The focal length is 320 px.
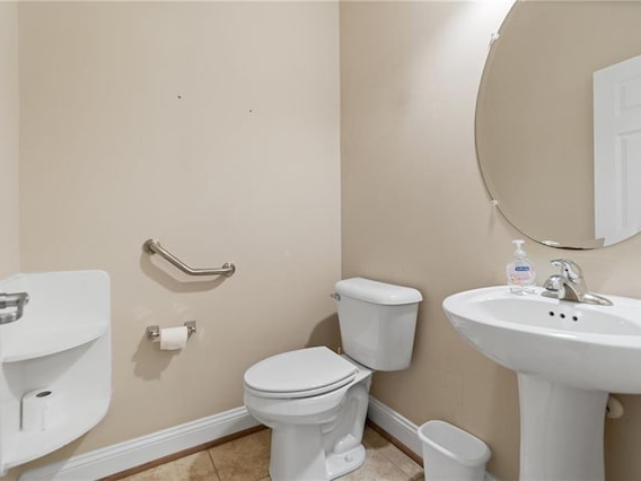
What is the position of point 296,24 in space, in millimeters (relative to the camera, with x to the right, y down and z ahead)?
(-133, -1169, 1720)

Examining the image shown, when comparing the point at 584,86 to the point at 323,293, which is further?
the point at 323,293

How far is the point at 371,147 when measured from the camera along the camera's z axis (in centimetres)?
166

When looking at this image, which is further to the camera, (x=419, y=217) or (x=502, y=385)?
(x=419, y=217)

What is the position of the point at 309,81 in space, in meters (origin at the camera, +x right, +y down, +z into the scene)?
(-0.06, -0.89, 1.78)

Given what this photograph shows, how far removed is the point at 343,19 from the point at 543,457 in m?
2.13

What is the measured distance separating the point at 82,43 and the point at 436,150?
147cm

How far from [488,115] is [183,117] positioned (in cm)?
125

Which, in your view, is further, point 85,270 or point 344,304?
point 344,304

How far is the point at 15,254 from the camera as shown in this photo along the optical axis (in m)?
1.10

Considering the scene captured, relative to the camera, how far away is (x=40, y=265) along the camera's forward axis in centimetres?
116

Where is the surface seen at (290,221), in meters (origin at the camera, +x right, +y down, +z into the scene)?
(-0.16, -0.10, 1.71)

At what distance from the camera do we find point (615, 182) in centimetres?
89

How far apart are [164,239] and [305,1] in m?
1.48

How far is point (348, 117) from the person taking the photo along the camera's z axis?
1.83m

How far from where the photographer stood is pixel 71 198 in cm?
121

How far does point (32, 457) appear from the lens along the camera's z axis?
99cm

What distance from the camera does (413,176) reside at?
1442mm

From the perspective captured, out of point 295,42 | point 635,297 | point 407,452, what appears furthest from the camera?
point 295,42

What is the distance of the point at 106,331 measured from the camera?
1.25 meters

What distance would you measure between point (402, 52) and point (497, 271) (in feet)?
3.53

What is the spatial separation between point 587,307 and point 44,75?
1905 millimetres

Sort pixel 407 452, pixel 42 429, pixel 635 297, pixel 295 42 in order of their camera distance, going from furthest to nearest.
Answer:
1. pixel 295 42
2. pixel 407 452
3. pixel 42 429
4. pixel 635 297
